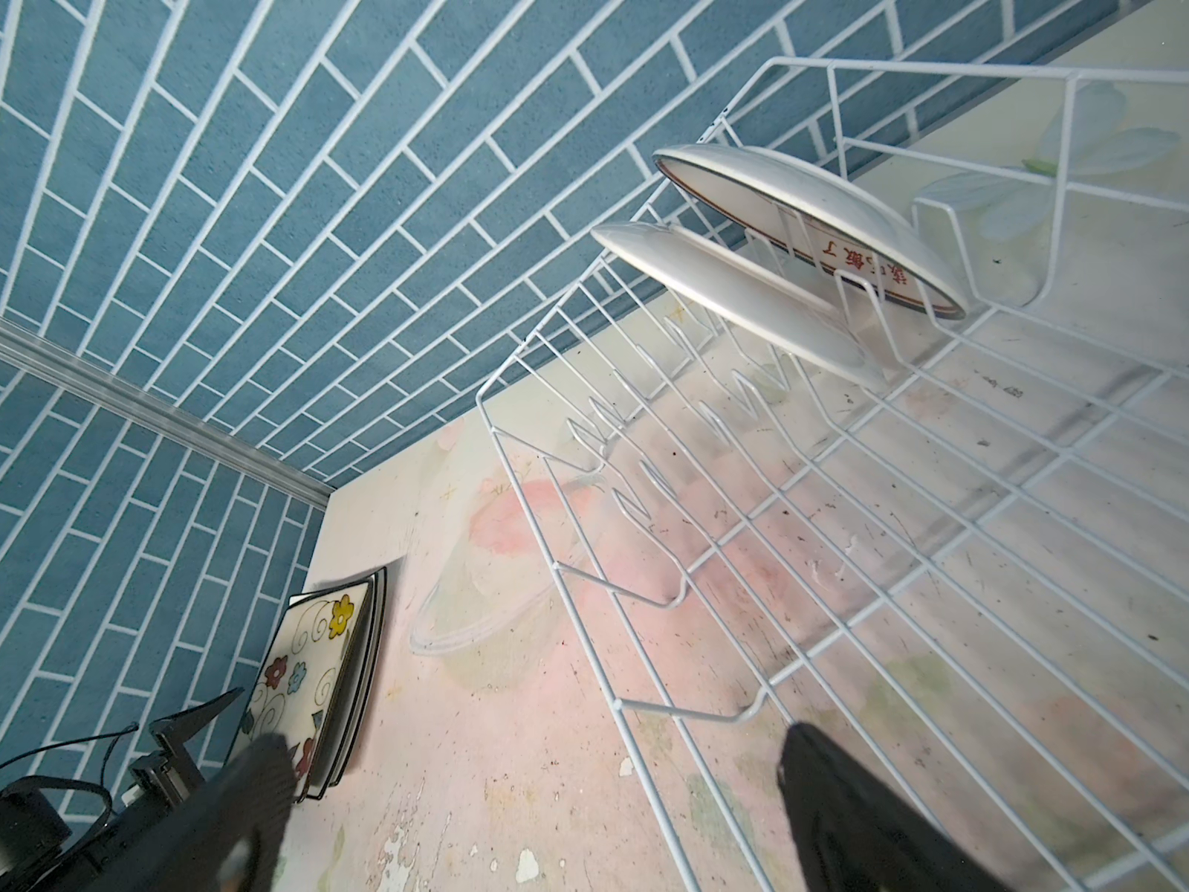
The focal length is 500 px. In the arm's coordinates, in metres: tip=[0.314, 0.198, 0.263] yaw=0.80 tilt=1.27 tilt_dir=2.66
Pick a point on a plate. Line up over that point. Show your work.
Plate: pixel (751, 183)
Spot straight below the gripper: (873, 847)
Offset right in the image ≈ 0.082 m (measured parallel to the ground, though from here the point appears left of the landing spot)
Offset up in the image ≈ 0.225 m
Image right, in the arm's axes = (cos(yaw), sin(yaw)) = (cos(0.80), sin(0.80)) = (0.697, 0.717)
Image up, in the arm's axes = (-sin(yaw), cos(yaw)) = (-0.717, 0.697)
Move = offset right · image right + offset up · image up = 0.082 · (0.697, 0.717) + 0.225 · (-0.717, 0.697) = (-0.104, 0.216) m
Goal = tip + move = (0.314, 0.198) + (-0.104, 0.216) = (0.210, 0.414) m
Distance to move = √((-0.104)² + 0.216²) = 0.240 m
Already lined up (within 0.02 m)? 0.240 ≥ 0.02, so no
